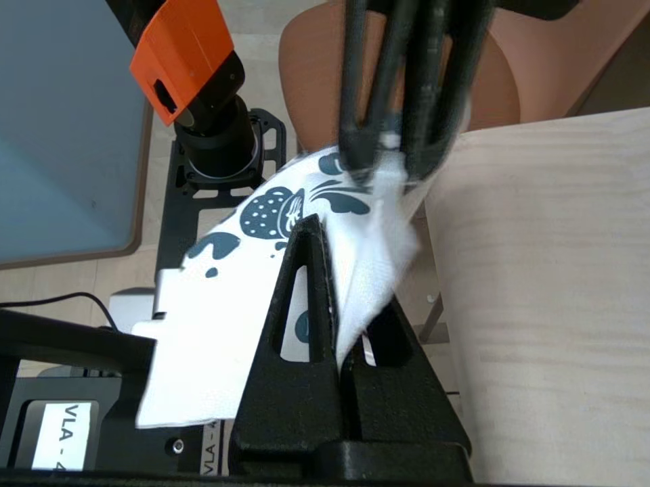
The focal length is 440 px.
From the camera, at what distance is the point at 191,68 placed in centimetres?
35.9

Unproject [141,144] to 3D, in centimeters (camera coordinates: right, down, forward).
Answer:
(-52.9, -28.6, 121.5)

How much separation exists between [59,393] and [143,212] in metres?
0.89

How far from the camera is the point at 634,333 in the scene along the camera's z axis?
28.8 cm

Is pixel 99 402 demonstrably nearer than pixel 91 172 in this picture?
Yes

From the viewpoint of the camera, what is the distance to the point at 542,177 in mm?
332

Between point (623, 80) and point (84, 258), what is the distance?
1.24 metres

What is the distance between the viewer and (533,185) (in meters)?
0.33

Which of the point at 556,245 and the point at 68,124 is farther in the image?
the point at 68,124

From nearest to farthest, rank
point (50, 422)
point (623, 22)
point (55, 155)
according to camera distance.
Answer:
point (50, 422)
point (623, 22)
point (55, 155)

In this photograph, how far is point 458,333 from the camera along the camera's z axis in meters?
0.31

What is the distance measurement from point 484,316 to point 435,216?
9.1 centimetres

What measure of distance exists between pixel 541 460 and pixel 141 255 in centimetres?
112.3

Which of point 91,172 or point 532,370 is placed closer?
point 532,370

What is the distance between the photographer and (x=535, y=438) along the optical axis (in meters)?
0.27

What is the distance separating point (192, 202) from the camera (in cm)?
53.3

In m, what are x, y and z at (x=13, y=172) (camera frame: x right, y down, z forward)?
(-0.624, -0.142, 0.817)

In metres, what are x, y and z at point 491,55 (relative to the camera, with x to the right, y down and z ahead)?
(0.290, -0.331, 0.793)

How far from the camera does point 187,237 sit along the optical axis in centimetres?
51.2

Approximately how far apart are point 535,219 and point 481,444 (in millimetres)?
158

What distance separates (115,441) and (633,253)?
1.098 ft

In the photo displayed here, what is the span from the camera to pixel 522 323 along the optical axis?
0.984ft

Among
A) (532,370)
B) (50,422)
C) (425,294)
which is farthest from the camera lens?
(425,294)
